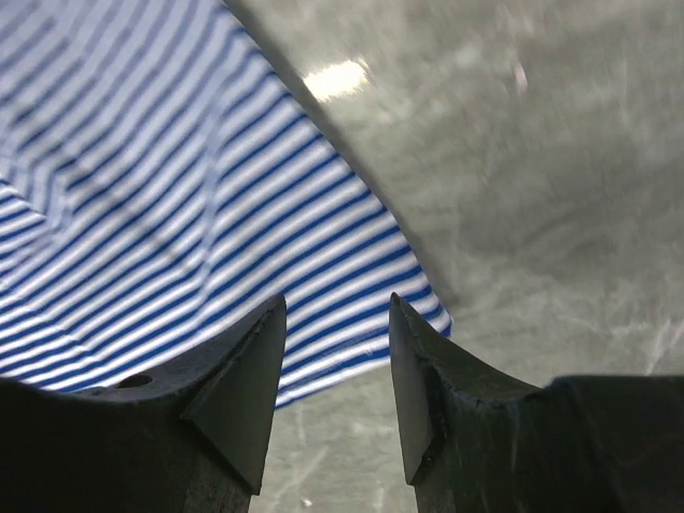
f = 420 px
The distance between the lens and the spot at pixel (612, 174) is 14.8 centimetres.
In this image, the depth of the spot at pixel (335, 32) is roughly 15.6 centimetres.
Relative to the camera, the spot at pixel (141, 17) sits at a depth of 17.5 centimetres.
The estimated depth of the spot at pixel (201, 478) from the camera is 7.0 centimetres.
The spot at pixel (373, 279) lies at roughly 19.0 centimetres from the camera.
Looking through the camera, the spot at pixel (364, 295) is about 19.4 centimetres away.
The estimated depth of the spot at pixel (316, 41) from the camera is 15.9 centimetres.
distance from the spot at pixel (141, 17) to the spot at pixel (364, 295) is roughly 15.3 centimetres
